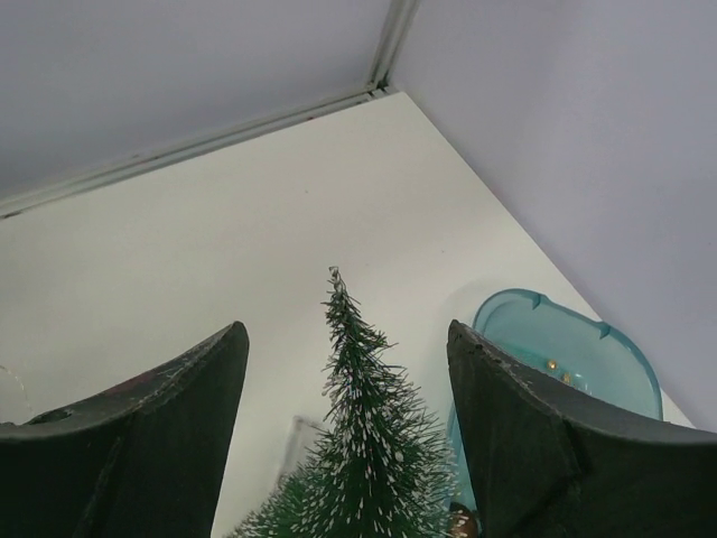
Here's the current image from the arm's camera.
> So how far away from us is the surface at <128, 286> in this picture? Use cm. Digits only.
50.1
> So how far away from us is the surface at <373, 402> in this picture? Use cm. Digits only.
13.7
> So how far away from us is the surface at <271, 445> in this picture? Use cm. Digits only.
46.5
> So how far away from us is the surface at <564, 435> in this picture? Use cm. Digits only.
7.0
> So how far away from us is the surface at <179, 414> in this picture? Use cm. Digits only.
9.1
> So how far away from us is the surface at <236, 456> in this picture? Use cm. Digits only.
45.1
